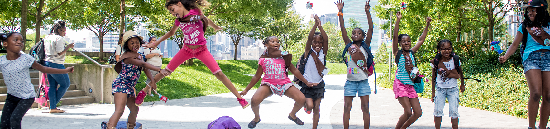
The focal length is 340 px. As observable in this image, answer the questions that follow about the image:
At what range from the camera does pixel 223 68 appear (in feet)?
101

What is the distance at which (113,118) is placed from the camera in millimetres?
4131

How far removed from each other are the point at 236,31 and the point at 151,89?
112ft

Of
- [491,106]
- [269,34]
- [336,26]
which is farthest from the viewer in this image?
[336,26]

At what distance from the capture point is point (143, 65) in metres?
4.21

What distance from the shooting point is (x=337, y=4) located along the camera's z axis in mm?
4758

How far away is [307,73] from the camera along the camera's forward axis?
4.68 meters

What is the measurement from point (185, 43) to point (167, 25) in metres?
24.5

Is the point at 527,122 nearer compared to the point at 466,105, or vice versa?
the point at 527,122

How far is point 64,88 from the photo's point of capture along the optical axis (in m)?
6.74

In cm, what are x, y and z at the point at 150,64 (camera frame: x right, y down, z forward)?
(-151, 1, 419)

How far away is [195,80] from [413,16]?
10906 millimetres

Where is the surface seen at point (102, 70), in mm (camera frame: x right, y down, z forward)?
(-4363, 162, 8832)

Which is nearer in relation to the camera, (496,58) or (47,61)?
(47,61)

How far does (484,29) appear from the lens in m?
19.8

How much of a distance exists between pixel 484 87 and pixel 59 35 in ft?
32.5

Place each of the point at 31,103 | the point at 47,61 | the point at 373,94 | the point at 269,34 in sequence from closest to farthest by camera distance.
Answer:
1. the point at 31,103
2. the point at 47,61
3. the point at 373,94
4. the point at 269,34

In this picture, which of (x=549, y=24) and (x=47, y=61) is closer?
(x=549, y=24)

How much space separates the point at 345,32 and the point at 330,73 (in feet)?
123

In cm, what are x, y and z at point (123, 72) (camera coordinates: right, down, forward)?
(-188, 10, 431)

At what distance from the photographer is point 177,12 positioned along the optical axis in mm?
4280

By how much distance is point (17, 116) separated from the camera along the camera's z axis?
149 inches

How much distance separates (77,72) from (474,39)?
15495mm
